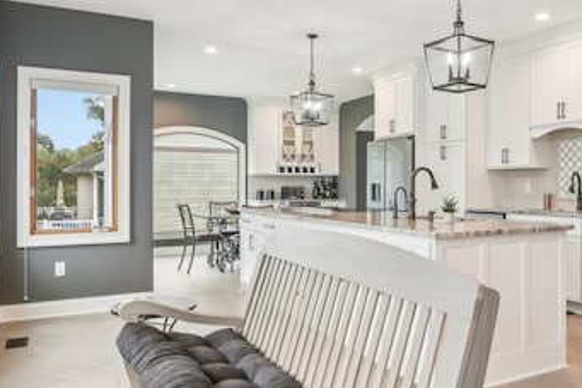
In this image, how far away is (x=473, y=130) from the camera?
5598mm

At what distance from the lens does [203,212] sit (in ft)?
31.4

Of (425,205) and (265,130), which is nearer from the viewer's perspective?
(425,205)

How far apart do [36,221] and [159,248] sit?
4.42 m

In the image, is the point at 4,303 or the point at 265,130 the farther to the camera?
the point at 265,130

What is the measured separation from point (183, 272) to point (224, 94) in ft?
10.6

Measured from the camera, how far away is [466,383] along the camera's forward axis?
1.08 metres

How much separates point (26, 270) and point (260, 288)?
3325 millimetres

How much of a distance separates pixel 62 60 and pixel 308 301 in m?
3.98

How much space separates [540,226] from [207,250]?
288 inches

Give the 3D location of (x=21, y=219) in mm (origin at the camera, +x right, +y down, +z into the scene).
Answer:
(-2187, 209, 4811)

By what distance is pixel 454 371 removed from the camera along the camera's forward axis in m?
1.09

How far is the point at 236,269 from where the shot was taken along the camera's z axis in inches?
295

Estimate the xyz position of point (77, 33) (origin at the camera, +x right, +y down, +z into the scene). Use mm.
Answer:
(-1828, -1404, 5000)

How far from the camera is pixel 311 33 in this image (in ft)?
17.8

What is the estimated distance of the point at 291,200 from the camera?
370 inches

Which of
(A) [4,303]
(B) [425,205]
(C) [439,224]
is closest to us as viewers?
(C) [439,224]

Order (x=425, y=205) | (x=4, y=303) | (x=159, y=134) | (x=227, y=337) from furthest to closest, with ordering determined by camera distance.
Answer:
(x=159, y=134) > (x=425, y=205) > (x=4, y=303) > (x=227, y=337)

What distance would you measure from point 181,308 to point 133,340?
415 millimetres

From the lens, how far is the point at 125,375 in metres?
2.01

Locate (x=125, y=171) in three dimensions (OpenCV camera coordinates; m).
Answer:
(-1.46, -0.20, 5.10)

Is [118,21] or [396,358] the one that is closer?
[396,358]

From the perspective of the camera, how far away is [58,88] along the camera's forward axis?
5.02 meters
